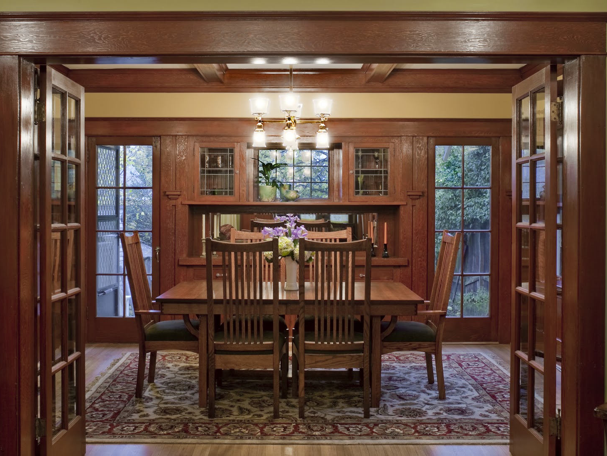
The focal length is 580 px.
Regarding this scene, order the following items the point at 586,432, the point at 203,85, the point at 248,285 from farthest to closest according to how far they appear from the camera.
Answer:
1. the point at 203,85
2. the point at 248,285
3. the point at 586,432

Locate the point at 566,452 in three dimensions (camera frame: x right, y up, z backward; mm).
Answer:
(1147, -979, -2553)

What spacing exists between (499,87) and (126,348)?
4119mm

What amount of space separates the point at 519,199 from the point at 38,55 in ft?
7.69

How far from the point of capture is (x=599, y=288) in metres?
2.50

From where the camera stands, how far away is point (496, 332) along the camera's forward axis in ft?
18.7

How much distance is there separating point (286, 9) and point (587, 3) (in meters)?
1.30

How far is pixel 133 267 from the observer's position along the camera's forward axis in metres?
4.01

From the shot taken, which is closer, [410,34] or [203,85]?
[410,34]

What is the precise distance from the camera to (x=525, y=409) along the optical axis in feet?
9.41

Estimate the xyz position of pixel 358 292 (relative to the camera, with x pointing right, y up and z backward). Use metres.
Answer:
(0.37, -0.43, -3.92)

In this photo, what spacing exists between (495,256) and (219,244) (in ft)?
10.8

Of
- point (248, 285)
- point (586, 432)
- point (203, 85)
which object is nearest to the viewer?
point (586, 432)

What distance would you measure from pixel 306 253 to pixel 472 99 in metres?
2.51

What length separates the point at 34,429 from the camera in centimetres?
256

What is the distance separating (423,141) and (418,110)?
0.29m

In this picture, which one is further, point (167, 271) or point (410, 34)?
point (167, 271)

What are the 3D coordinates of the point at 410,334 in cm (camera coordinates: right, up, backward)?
(71, -71, -388)

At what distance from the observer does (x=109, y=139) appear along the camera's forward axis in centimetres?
555

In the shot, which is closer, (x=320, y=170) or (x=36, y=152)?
(x=36, y=152)

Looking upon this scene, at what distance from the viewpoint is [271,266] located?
4.86 meters

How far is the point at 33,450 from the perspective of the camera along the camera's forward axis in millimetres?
2560

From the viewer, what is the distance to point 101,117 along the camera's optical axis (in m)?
5.53
